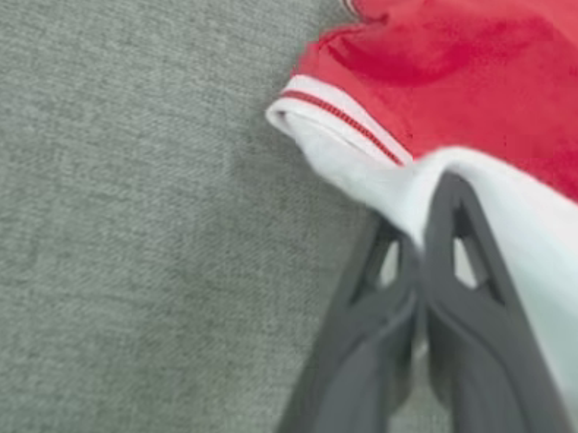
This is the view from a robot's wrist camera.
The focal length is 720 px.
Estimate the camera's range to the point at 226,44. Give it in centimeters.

16.9 cm

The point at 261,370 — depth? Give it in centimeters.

14.6 cm

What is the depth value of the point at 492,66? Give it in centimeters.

17.9 cm

